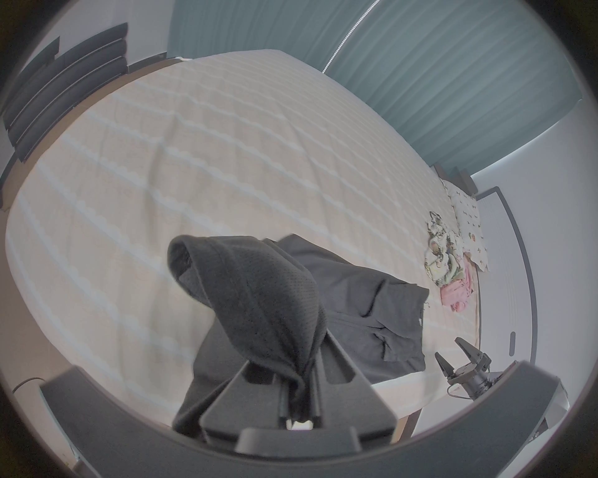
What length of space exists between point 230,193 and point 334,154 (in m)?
0.280

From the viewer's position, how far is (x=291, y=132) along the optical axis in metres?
0.325

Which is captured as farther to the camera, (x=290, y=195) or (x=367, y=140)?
(x=367, y=140)

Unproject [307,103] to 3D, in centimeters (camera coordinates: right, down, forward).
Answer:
(3.0, -44.1, 42.5)

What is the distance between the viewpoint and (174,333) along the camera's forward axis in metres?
0.135

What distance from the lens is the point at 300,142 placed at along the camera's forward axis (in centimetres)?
32.5

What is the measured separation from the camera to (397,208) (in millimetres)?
432

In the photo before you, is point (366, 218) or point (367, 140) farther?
point (367, 140)

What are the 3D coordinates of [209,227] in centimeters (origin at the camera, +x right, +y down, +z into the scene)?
(-11.5, -1.6, 19.2)

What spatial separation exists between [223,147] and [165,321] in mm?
270

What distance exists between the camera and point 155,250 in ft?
0.500

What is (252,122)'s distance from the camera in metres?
0.286

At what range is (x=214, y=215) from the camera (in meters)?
0.199

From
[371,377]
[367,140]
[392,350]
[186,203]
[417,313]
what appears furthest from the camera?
[367,140]

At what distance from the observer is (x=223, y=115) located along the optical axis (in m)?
0.261

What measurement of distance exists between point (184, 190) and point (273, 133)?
0.219 metres

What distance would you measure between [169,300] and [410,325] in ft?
1.383

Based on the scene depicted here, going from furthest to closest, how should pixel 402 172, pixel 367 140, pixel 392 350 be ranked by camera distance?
pixel 402 172 → pixel 367 140 → pixel 392 350

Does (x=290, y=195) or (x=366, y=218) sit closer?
(x=290, y=195)

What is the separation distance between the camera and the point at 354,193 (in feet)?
1.149

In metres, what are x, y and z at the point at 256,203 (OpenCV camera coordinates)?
(-0.063, -0.054, 0.233)

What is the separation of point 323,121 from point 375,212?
12.48 inches

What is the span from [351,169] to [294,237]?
269 millimetres
